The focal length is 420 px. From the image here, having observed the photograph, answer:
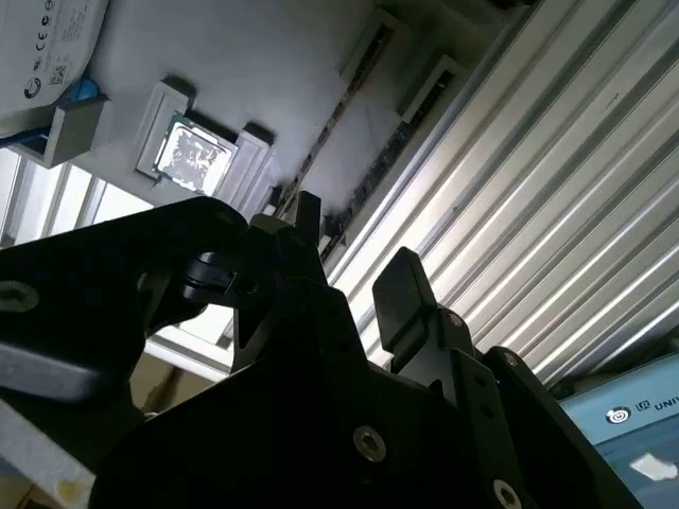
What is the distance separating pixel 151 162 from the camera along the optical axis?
9.14 inches

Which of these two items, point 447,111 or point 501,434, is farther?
point 447,111

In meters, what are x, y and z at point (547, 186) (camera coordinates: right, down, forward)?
(0.128, -0.041, 0.255)

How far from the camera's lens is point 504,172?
25.1 cm

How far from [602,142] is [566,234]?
0.06m

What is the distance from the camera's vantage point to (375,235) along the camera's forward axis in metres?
0.27

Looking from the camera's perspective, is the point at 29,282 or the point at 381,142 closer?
the point at 29,282

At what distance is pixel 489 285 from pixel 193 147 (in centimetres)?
20.9

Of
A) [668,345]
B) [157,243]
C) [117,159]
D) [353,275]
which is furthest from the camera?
[668,345]

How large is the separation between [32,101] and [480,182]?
0.769 ft

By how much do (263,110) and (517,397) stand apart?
18.9 cm

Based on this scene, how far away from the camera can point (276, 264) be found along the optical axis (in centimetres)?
10.5

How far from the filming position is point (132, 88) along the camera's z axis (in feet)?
0.73

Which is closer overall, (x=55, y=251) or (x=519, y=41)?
(x=55, y=251)

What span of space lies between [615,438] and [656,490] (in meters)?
0.08

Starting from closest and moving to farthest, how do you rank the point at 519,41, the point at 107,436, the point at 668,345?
the point at 107,436, the point at 519,41, the point at 668,345

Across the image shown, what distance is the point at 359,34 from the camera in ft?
0.69

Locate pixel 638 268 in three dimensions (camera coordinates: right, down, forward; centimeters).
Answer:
(20.4, 1.0, 28.3)

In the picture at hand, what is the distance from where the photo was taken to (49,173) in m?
0.25

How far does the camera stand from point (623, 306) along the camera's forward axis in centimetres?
29.8

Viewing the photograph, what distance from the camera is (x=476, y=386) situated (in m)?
0.09

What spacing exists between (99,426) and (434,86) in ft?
0.64

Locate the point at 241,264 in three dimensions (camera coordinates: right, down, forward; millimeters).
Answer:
(-23, 3, 99)
